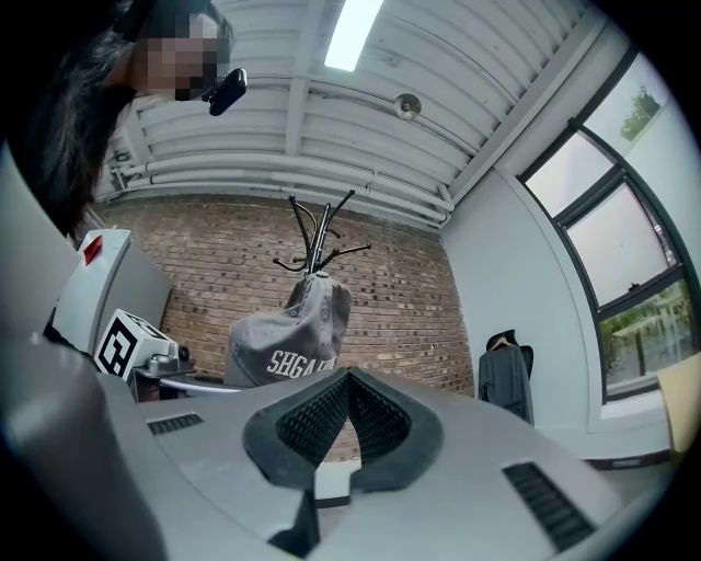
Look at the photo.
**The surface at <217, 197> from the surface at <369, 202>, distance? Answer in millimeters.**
Straight line: 1555 millimeters.

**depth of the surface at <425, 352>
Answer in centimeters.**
Roughly 127.3 centimeters.

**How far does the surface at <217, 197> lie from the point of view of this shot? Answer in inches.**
The depth is 50.1 inches.

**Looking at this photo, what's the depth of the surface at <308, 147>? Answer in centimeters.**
It's 135.6 centimeters away.

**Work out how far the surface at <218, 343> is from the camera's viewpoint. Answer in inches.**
I'd say 33.7 inches.

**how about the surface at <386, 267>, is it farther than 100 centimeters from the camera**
yes

